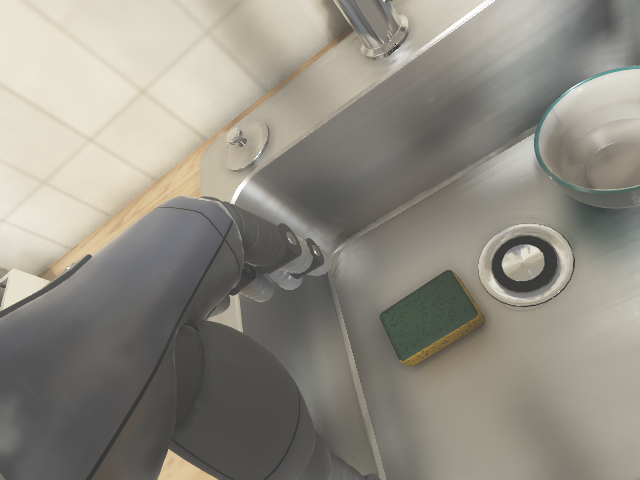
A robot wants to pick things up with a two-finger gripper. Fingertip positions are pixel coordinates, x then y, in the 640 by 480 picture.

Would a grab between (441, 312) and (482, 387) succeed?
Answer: No

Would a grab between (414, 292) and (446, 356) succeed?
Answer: Yes

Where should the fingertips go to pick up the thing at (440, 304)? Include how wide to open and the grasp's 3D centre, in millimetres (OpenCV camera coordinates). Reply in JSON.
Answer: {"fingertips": [[416, 287], [454, 355]], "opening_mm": 88, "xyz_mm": [121, 85, 475]}

